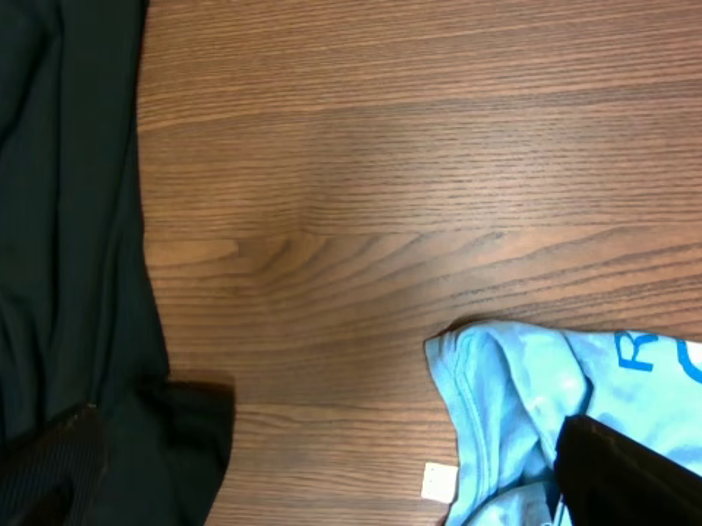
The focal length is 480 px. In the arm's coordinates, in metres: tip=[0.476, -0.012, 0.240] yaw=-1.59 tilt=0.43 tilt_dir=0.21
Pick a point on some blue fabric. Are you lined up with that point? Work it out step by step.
Blue fabric: at (698, 399)
Spot straight below the gripper: (368, 299)
Error right in the picture ≈ 0.220 m
Error up in the picture ≈ -0.062 m
Picture right, in the arm's axes = (cos(yaw), sin(yaw)) = (cos(-1.59), sin(-1.59)) = (-0.019, -1.000)
Picture up, in the arm's axes = (-sin(yaw), cos(yaw)) = (1.000, -0.019)
Move = error right × picture right + error up × picture up = 0.220 × (-0.019, -1.000) + (-0.062) × (1.000, -0.019) = (-0.066, -0.219) m
Goal = tip + move = (0.476, -0.012) + (-0.066, -0.219) = (0.410, -0.231) m
Length of the move = √((-0.066)² + (-0.219)²) = 0.229 m
Lined up (within 0.02 m)? 0.229 ≥ 0.02, so no
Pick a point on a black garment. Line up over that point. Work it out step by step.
Black garment: at (28, 322)
Spot straight below the gripper: (368, 299)
Error right in the picture ≈ -0.253 m
Error up in the picture ≈ -0.021 m
Picture right, in the arm's axes = (cos(yaw), sin(yaw)) = (cos(-1.59), sin(-1.59)) = (-0.019, -1.000)
Picture up, in the arm's axes = (-sin(yaw), cos(yaw)) = (1.000, -0.019)
Move = error right × picture right + error up × picture up = -0.253 × (-0.019, -1.000) + (-0.021) × (1.000, -0.019) = (-0.016, 0.253) m
Goal = tip + move = (0.476, -0.012) + (-0.016, 0.253) = (0.460, 0.241) m
Length of the move = √((-0.016)² + 0.253²) = 0.254 m
Already lined up (within 0.02 m)? 0.254 ≥ 0.02, so no
